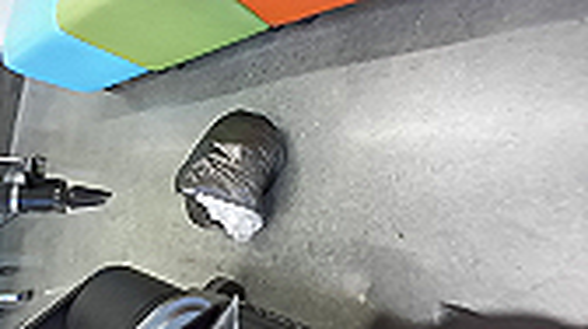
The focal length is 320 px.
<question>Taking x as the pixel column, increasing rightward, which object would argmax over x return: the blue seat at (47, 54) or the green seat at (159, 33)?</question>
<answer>the green seat</answer>
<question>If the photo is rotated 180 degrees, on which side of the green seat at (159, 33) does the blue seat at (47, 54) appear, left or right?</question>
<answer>right</answer>
